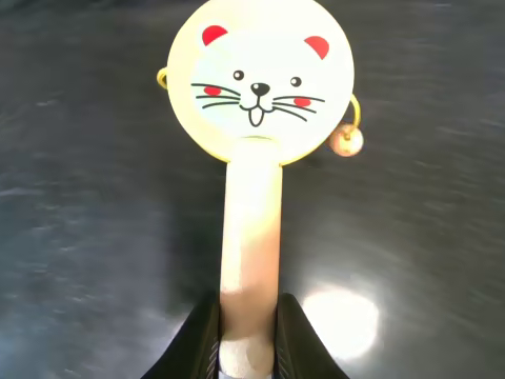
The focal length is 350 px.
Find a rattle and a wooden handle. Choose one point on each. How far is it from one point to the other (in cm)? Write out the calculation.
Rattle: at (257, 75), depth ≈ 8.3 cm
Wooden handle: at (250, 251), depth ≈ 8.8 cm
Offset in the image plane ≈ 4.3 cm
Depth offset = 8.8 - 8.3 = 0.5 cm
Distance = √(offset in the image plane² + depth offset²) = √(4.3² + 0.5²) = 4.3 cm
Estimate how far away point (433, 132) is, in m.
0.162
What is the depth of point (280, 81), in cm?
8.3
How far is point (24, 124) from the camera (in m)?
0.159
